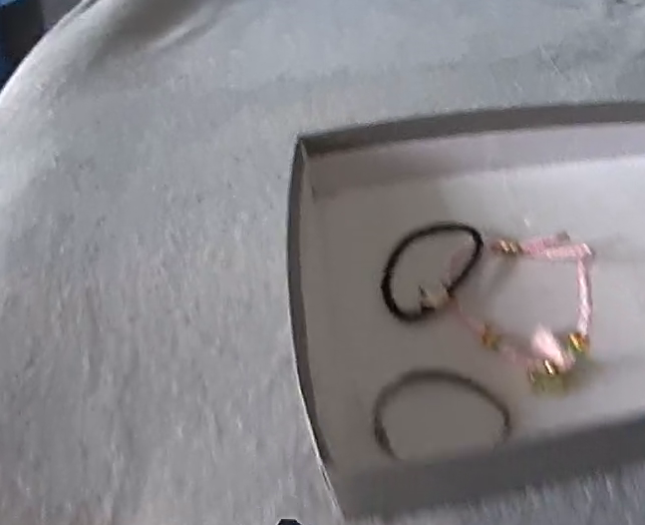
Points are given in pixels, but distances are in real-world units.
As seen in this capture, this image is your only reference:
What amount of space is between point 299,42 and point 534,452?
43.1 cm

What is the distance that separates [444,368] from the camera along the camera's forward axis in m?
0.22

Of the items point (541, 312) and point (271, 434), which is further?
point (541, 312)

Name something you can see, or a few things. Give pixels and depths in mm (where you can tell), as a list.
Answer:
- shallow grey tray [604, 458]: 173 mm
- pink bracelet [539, 248]
- black hair tie [396, 287]

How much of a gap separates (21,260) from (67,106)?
7.59 inches

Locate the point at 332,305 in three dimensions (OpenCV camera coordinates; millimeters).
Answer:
(4, 18, 259)

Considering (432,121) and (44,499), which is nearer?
(44,499)

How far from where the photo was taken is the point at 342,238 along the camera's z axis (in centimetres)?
29.4

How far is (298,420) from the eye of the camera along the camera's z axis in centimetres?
22.1

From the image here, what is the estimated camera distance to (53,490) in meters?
0.21

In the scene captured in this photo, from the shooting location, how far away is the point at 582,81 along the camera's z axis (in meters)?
0.41

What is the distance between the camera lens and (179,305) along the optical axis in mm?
276

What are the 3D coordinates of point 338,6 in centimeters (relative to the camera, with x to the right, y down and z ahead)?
(0.2, -25.4, 57.9)

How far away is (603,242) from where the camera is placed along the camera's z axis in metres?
0.27

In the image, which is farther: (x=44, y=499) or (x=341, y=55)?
(x=341, y=55)

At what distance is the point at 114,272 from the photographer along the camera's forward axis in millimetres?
300

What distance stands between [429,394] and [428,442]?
21mm

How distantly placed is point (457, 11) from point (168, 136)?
0.30 m
